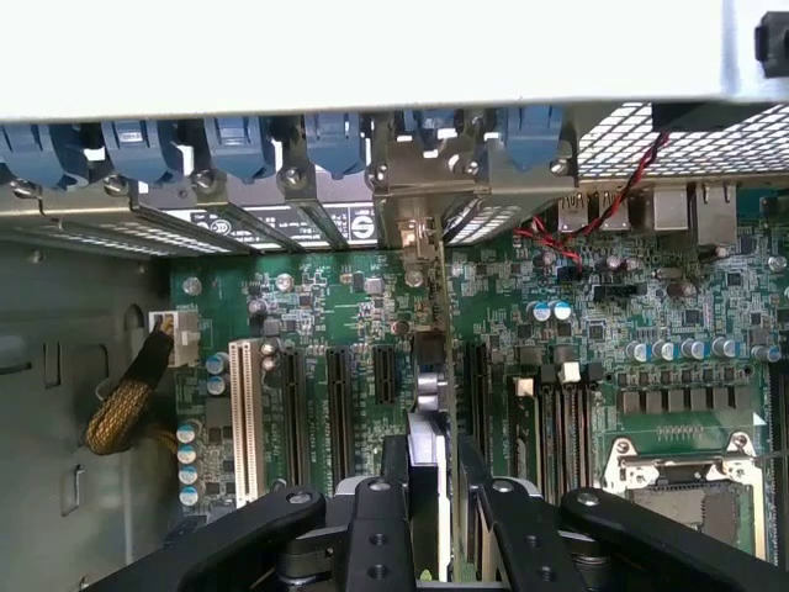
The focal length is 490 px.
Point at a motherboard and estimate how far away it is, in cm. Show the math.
Pixel: (618, 373)
Edge pixels: (176, 376), (780, 376)
Size in the image = 780 - 176 = 604 px
Real size: about 27.8 cm
Depth = focal length * real size / size in the image = 490 * 27.8 / 604 = 22.6 cm
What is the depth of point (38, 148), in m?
0.096
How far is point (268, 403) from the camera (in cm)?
21.9
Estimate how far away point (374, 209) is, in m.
0.131
